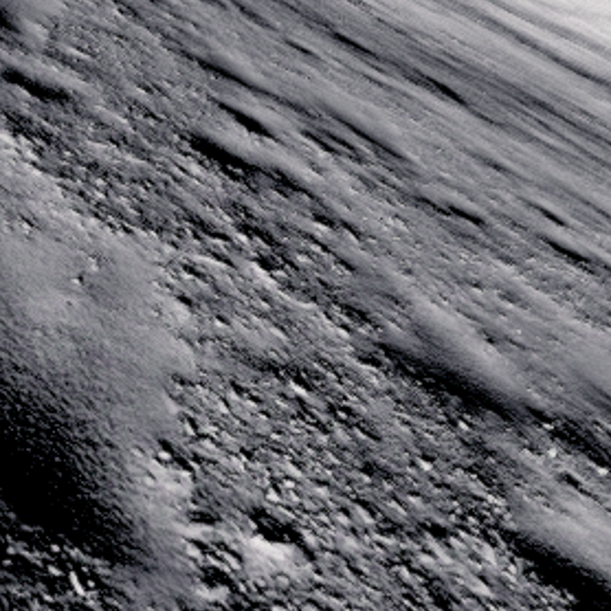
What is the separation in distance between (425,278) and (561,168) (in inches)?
284

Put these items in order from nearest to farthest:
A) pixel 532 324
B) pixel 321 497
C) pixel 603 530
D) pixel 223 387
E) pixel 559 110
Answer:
pixel 321 497 < pixel 223 387 < pixel 603 530 < pixel 532 324 < pixel 559 110

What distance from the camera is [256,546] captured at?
2.39m

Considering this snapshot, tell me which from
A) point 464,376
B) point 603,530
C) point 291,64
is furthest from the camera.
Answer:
point 291,64

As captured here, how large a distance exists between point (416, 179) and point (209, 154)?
276 centimetres

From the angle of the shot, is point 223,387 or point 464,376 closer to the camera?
point 223,387

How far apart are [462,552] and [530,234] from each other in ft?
16.1

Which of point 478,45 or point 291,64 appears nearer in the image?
point 291,64

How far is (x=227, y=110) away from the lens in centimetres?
573

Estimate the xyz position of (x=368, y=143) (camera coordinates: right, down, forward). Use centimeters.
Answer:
(64, -168, 709)

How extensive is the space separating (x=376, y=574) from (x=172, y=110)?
364cm

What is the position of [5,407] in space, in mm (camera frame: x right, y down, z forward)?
(-950, 307, 2251)

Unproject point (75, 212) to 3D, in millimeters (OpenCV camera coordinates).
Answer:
(-1121, -464, 3327)

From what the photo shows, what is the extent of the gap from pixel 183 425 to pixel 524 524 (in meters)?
1.58

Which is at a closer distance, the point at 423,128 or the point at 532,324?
the point at 532,324

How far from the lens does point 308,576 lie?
242 cm

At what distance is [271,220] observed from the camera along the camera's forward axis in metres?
4.43

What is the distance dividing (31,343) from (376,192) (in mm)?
3968

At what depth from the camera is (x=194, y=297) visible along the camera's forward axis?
330 cm

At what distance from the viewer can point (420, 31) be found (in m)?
18.2

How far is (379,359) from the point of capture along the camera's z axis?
375cm

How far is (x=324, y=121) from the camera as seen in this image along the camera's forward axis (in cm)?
698

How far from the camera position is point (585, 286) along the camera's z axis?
6671 millimetres
